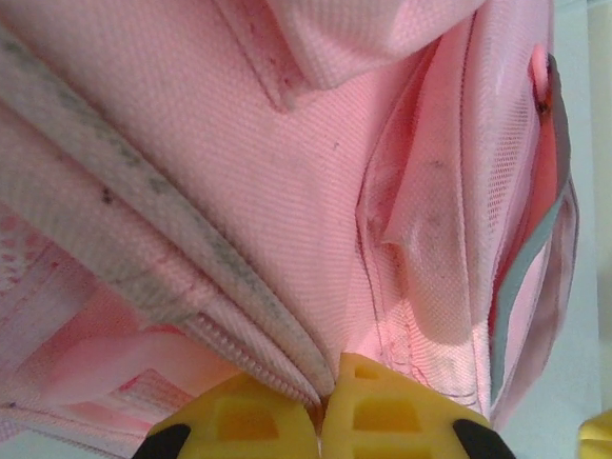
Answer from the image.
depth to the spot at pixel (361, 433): 61 mm.
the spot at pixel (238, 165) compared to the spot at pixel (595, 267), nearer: The spot at pixel (238, 165).
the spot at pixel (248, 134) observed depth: 65 mm.
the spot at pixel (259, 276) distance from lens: 66 mm.
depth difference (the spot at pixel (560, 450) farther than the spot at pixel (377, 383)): 400 mm.
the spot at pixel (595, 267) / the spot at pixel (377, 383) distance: 666 mm.
